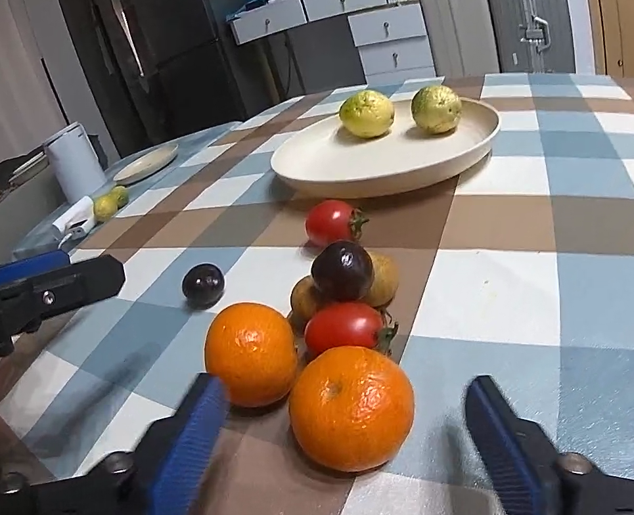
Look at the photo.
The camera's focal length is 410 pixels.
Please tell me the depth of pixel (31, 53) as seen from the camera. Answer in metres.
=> It's roughly 2.42 meters from the lens.
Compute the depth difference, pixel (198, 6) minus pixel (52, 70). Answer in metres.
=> My estimate is -0.73 meters.
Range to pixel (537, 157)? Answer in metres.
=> Estimated at 0.27 meters.
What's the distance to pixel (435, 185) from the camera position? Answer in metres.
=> Somewhere near 0.27 meters.
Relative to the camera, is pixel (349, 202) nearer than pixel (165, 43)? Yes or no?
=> Yes
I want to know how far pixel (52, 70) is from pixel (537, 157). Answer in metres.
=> Just about 3.59 meters.
